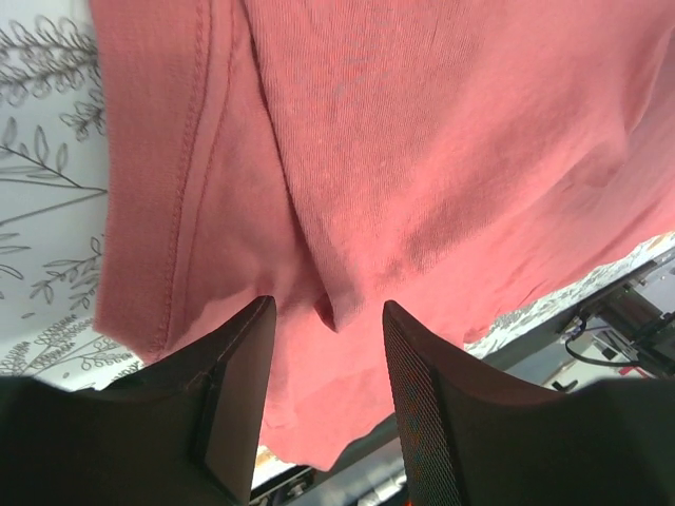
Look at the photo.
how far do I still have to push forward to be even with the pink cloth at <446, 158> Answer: Around 1.8 inches forward.
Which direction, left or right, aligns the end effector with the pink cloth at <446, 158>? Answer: Right!
